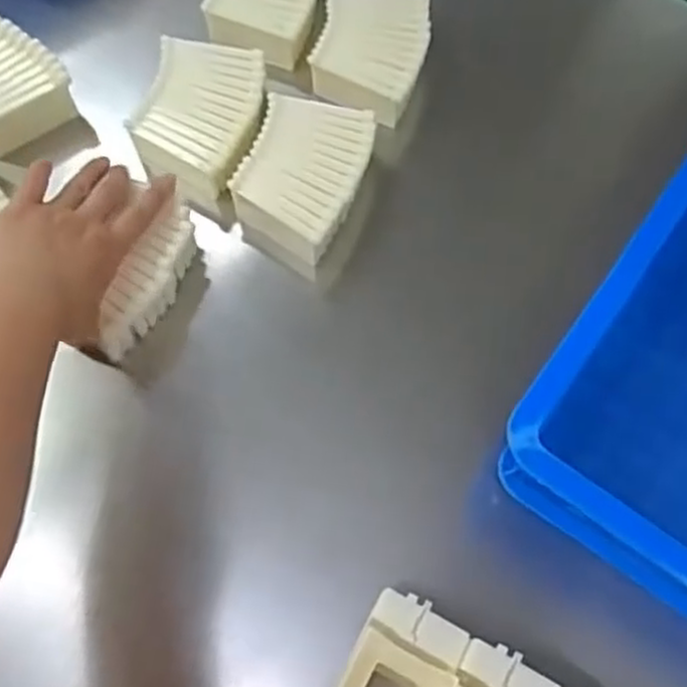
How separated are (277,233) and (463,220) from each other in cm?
15.1

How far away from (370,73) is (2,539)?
16.48 inches

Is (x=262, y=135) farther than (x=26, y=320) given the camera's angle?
Yes

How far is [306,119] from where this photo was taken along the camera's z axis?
55.6 centimetres

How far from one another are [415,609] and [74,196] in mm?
325

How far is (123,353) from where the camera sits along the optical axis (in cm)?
52.6

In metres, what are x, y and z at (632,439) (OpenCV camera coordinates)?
(0.188, 0.062, 0.490)

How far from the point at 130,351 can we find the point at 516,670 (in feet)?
1.044

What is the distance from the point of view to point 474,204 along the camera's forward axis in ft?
1.991

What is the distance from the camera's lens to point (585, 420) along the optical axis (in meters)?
0.498

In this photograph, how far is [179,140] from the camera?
0.553 m

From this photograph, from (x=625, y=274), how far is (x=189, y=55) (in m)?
0.354

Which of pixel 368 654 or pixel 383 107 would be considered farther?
pixel 383 107

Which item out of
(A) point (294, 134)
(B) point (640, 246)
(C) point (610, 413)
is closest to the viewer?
(B) point (640, 246)

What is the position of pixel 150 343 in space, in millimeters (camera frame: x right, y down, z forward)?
(-133, 0, 534)

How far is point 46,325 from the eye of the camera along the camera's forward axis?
14.56 inches

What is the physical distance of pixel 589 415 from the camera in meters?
0.499

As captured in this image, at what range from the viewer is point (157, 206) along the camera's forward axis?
517 mm

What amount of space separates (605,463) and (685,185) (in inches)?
7.10

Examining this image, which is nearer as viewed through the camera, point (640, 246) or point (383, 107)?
point (640, 246)

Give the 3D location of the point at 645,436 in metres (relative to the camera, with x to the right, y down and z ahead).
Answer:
(0.196, 0.060, 0.489)

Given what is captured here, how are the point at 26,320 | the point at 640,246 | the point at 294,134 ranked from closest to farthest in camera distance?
the point at 26,320 < the point at 640,246 < the point at 294,134

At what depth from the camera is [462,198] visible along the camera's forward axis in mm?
604
